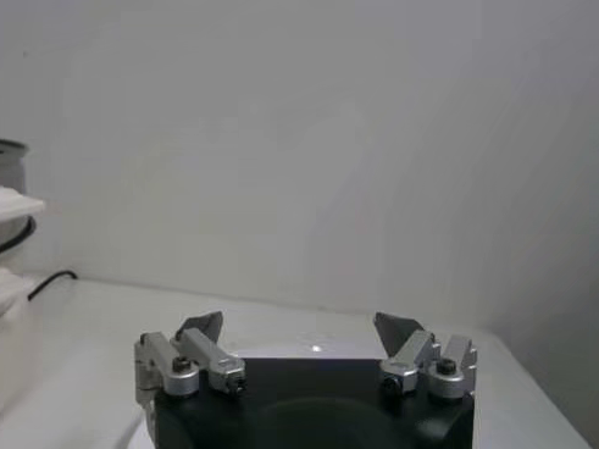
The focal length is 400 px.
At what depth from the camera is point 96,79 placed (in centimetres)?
54.7

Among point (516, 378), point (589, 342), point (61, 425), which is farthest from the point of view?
point (589, 342)

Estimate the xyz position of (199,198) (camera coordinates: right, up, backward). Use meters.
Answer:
(-0.143, 0.037, -0.565)

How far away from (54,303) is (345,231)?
1.335ft

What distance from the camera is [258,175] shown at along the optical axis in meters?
0.552

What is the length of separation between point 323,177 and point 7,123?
476 millimetres

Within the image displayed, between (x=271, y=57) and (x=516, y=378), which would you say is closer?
(x=516, y=378)

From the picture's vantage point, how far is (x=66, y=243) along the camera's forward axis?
598 millimetres

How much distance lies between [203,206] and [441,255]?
0.340m

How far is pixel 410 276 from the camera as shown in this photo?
0.569 metres

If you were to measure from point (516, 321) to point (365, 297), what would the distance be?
213mm

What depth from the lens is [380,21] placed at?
496 mm

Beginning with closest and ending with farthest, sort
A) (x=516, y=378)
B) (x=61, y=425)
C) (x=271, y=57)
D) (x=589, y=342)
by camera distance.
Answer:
(x=61, y=425) < (x=516, y=378) < (x=271, y=57) < (x=589, y=342)

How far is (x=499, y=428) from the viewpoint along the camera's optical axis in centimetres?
37.9

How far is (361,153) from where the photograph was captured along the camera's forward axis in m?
0.535

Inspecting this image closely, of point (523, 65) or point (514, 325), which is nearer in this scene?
point (523, 65)

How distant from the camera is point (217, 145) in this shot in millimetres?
549

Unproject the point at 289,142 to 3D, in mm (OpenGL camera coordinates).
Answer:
(-14, 111, -539)

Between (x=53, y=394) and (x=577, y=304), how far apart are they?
0.644 m

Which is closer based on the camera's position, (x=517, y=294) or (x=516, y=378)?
(x=516, y=378)

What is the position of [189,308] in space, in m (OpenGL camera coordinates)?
(-0.153, -0.116, -0.546)

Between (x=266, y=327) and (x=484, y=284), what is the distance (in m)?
0.307

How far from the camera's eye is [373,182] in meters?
0.542
